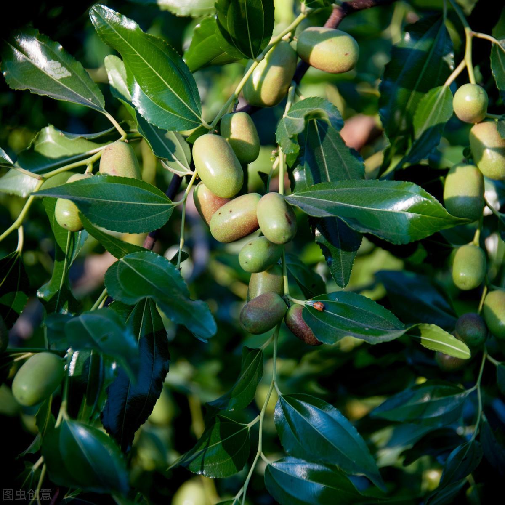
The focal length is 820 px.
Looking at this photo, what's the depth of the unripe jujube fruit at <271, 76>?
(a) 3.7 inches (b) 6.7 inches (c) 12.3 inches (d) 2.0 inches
(c) 12.3 inches
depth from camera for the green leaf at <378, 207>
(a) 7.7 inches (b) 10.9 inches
(b) 10.9 inches
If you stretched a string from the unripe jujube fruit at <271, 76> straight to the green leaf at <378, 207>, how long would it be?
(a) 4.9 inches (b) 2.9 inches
(b) 2.9 inches
